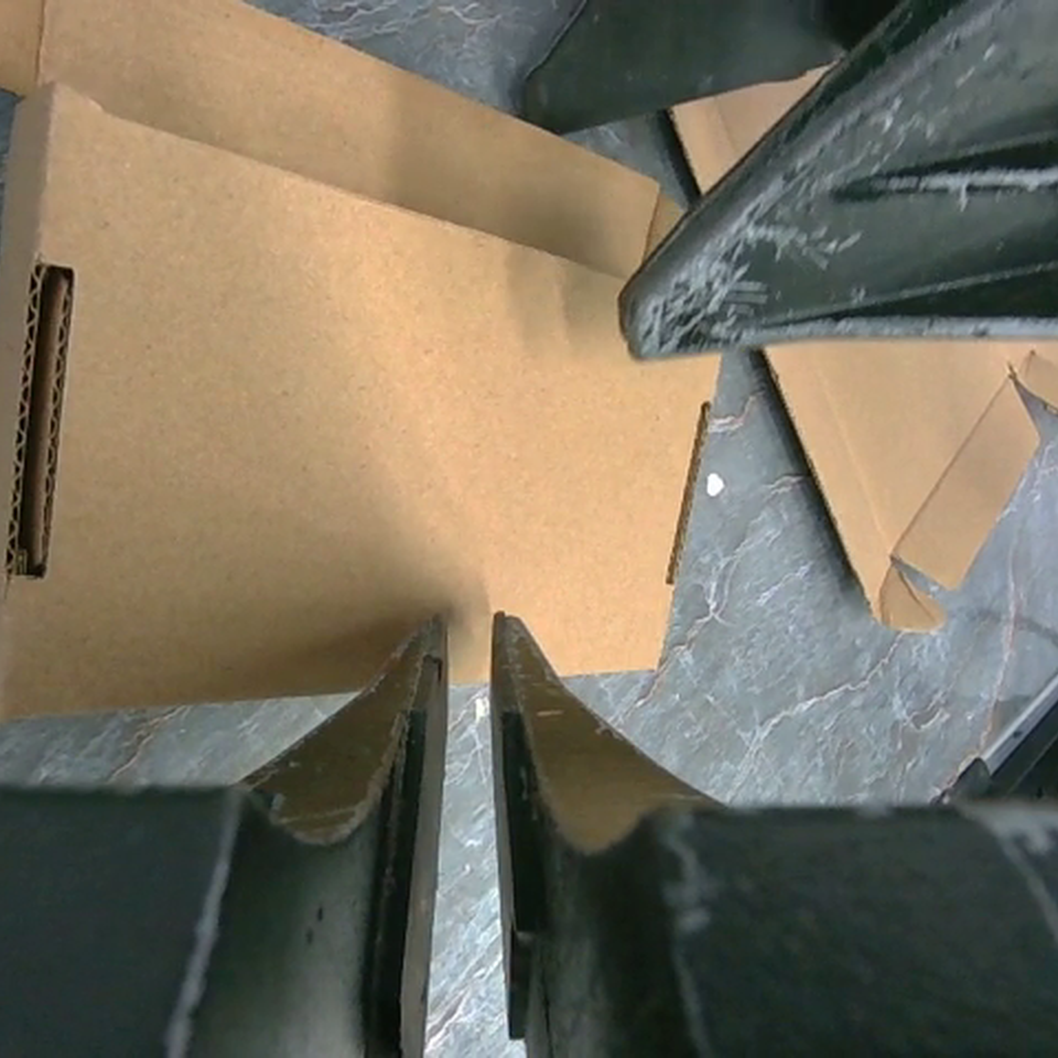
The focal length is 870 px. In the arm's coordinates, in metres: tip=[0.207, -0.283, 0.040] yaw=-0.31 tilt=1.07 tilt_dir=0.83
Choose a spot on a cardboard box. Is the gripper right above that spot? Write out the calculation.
Cardboard box: pixel (303, 417)
Going straight down, the gripper lands at: (445, 642)
Offset right in the picture ≈ -0.032 m
Offset up in the picture ≈ 0.035 m
Picture right, in the arm's axes = (cos(yaw), sin(yaw)) = (cos(-0.31), sin(-0.31)) = (0.952, -0.305)
Picture up, in the arm's axes = (-sin(yaw), cos(yaw)) = (0.305, 0.952)
Move = offset right × picture right + offset up × picture up = -0.032 × (0.952, -0.305) + 0.035 × (0.305, 0.952) = (-0.020, 0.043) m
Target = tip + move = (0.207, -0.283) + (-0.020, 0.043) = (0.187, -0.240) m
Distance to move = √((-0.020)² + 0.043²) = 0.047 m
Lined up (within 0.02 m)? 0.047 ≥ 0.02, so no
